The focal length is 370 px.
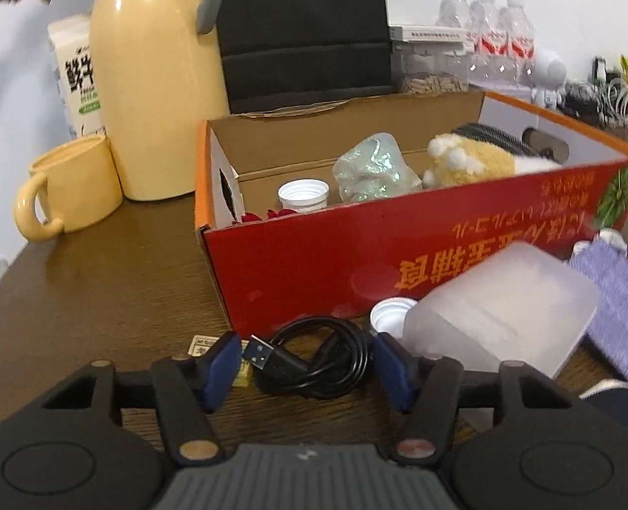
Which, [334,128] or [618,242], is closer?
[618,242]

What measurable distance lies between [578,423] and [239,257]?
5.34 inches

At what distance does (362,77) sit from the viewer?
18.02 inches

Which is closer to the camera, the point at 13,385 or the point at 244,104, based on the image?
the point at 13,385

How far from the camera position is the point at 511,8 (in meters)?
0.487

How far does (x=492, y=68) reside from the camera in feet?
1.731

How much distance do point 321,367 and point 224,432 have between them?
5.3cm

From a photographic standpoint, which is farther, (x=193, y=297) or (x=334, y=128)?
(x=334, y=128)

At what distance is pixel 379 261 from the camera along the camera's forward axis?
17.7cm

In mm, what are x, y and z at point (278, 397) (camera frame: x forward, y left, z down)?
(159, 16, 65)

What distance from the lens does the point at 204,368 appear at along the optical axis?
0.103 m

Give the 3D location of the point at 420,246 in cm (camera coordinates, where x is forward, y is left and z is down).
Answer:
(17.8, -5.3, -0.4)

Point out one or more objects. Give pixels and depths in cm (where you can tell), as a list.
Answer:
- white bottle cap (303,195): 29.1 cm
- dark wooden desk (112,297): 23.3 cm
- crumpled iridescent wrapper (372,168): 26.1 cm
- small yellow packet (200,345)
- coiled black USB cable (315,358)

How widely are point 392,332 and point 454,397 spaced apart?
0.094 m

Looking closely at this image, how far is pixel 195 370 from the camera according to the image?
102 mm

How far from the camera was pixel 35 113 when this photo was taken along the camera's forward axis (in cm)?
48.7

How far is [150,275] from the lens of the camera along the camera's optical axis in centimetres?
25.0

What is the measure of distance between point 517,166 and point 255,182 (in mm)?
242
